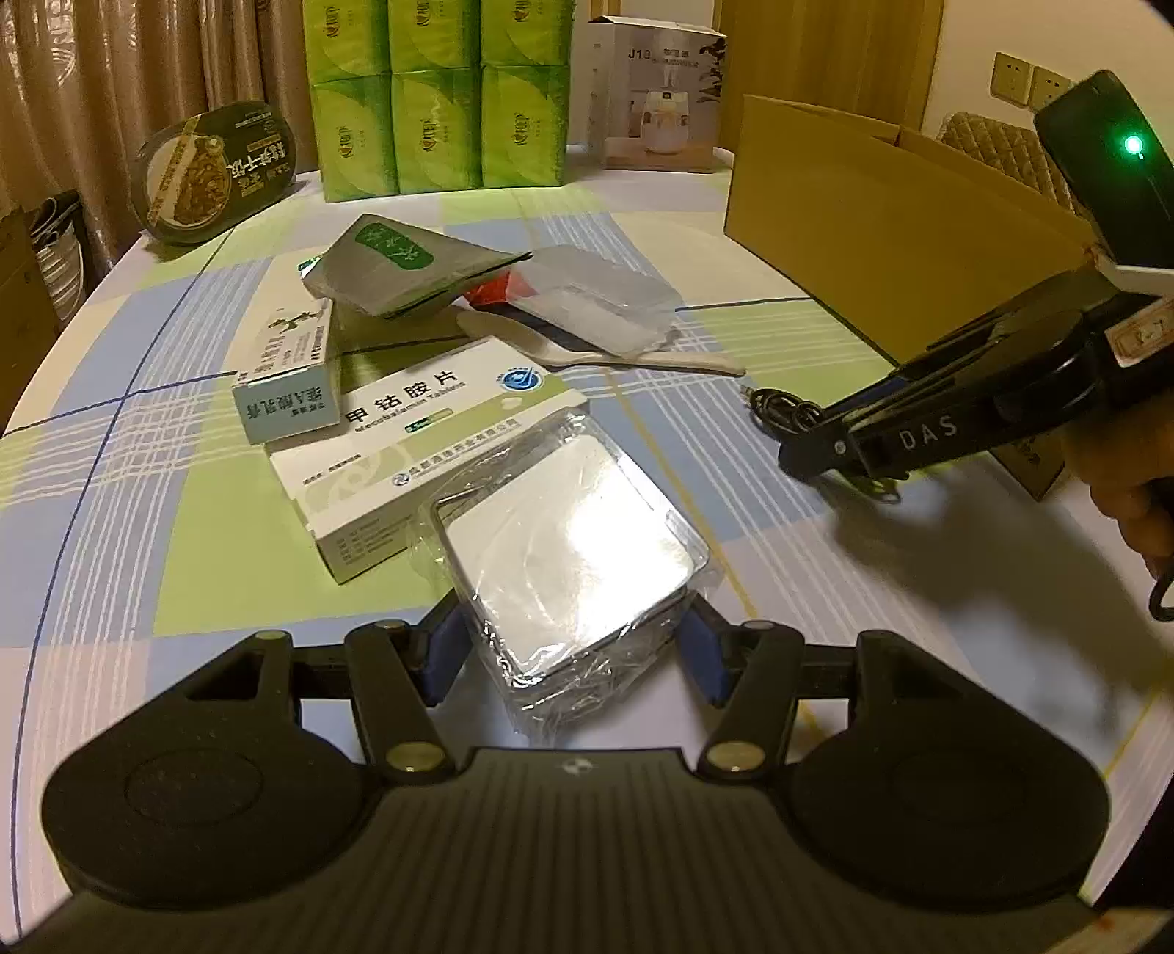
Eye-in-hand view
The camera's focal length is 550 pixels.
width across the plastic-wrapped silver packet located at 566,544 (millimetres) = 61
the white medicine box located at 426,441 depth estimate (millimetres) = 200
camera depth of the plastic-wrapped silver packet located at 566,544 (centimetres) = 14.5
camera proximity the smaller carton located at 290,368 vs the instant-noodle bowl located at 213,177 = smaller carton
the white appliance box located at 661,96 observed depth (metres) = 0.503
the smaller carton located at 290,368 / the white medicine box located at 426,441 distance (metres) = 0.059
